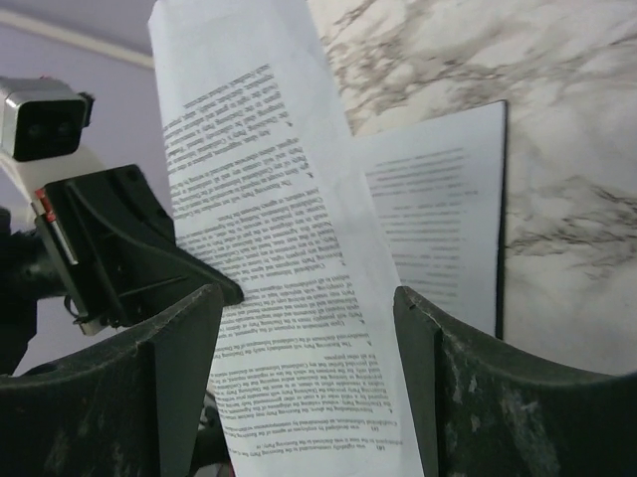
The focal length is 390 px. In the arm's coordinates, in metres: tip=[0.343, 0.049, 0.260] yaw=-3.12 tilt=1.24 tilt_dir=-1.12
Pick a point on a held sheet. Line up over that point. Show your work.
Held sheet: pixel (289, 298)
Where the gripper would land: (563, 296)
Error right in the picture ≈ -0.066 m
Error up in the picture ≈ -0.001 m
Picture right, in the arm's axes = (cos(yaw), sin(yaw)) = (cos(-3.12), sin(-3.12)) = (-1.000, -0.022)
Picture up, in the arm's axes = (-sin(yaw), cos(yaw)) = (0.022, -1.000)
Move = error right × picture right + error up × picture up = -0.066 × (-1.000, -0.022) + (-0.001) × (0.022, -1.000) = (0.066, 0.002) m
New position = tip + move = (0.343, 0.049) + (0.066, 0.002) = (0.409, 0.051) m
Distance to move = √(0.066² + 0.002²) = 0.066 m
Lined up before moving (within 0.02 m)? 0.066 ≥ 0.02, so no
